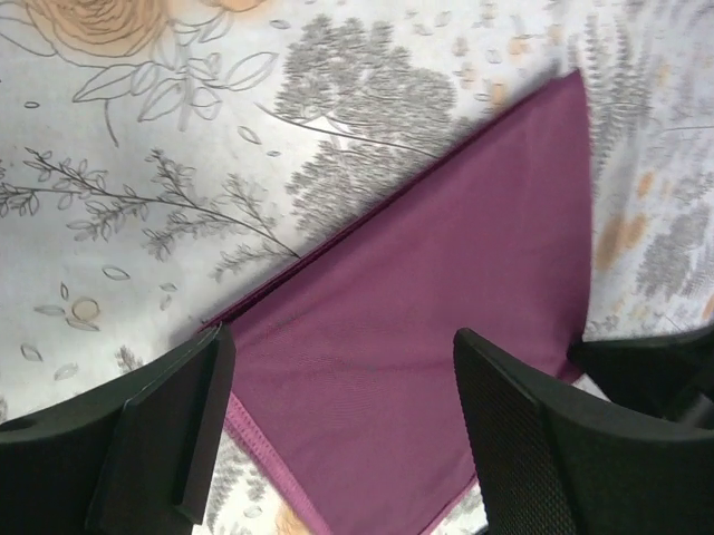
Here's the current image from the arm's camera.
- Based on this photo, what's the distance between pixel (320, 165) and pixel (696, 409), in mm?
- roughly 274 millimetres
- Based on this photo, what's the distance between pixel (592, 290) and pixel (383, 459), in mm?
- roughly 224 millimetres
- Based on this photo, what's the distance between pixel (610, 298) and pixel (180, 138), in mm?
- roughly 377 millimetres
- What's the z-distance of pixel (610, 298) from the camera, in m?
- roughly 0.405 metres
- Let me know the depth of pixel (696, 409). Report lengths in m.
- roughly 0.290 metres
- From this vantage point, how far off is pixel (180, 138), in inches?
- roughly 5.9 inches
